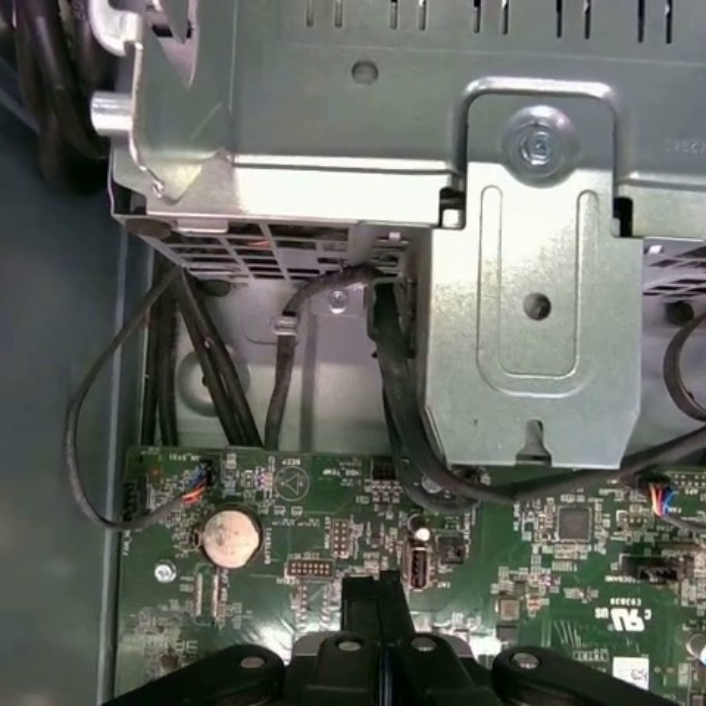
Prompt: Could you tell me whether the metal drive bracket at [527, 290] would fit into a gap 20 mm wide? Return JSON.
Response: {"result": false}

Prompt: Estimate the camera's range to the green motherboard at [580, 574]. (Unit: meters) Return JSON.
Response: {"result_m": 0.209}

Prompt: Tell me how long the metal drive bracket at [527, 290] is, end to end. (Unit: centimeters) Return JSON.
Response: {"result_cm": 8.5}

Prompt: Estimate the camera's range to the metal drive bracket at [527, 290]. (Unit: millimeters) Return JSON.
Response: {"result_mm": 130}

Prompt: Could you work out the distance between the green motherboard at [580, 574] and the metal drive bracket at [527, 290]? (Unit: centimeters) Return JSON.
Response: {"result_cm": 13.0}

